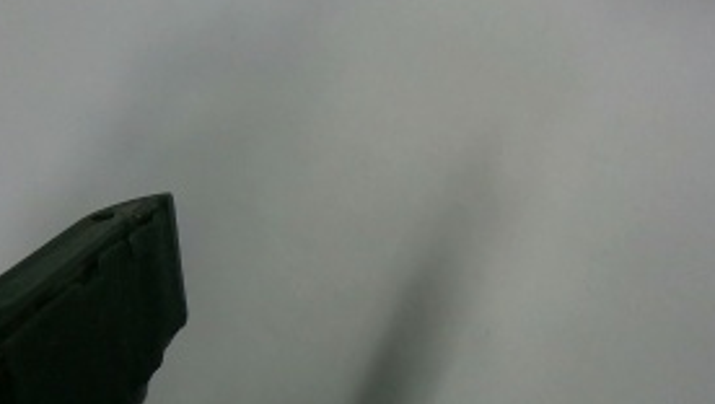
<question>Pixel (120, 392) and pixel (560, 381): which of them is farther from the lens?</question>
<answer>The more distant is pixel (560, 381).</answer>
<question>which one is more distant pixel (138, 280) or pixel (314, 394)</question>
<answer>Pixel (314, 394) is further.</answer>
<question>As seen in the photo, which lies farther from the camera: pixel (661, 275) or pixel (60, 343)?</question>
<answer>That's pixel (661, 275).</answer>
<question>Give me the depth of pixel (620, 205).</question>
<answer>I'd estimate 19.1 cm.</answer>
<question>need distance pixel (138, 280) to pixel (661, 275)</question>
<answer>17.2 cm</answer>
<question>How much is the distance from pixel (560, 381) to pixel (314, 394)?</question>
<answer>About 7.8 cm apart.</answer>
